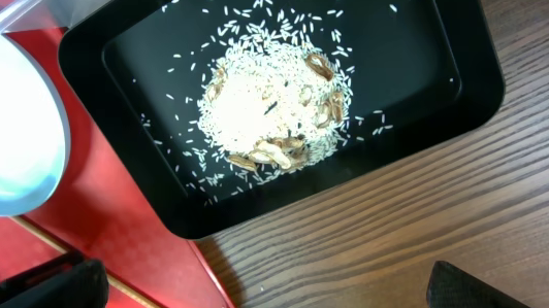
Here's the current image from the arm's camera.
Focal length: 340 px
Looking through the camera, the point at (150, 13) is about 25.6 cm away.
A straight line from the point at (15, 292) to the point at (150, 13) would be 24.9 cm long.
The real-world distance between the point at (124, 306) and the point at (114, 80) is approximately 25.2 cm.
